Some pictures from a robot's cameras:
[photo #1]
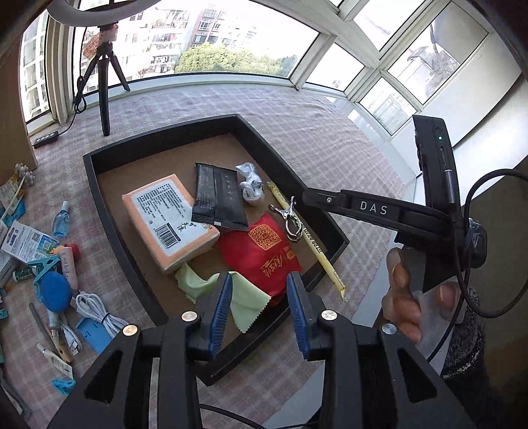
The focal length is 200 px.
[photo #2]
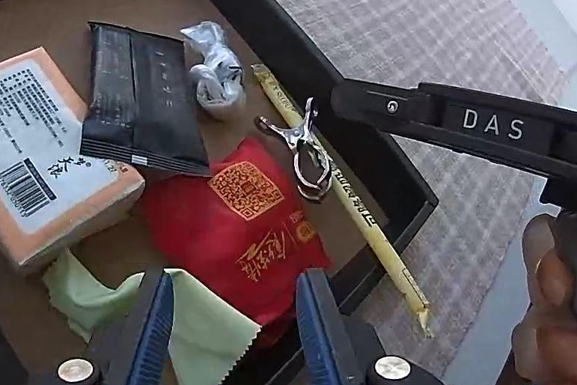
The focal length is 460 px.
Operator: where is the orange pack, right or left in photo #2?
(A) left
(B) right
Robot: A
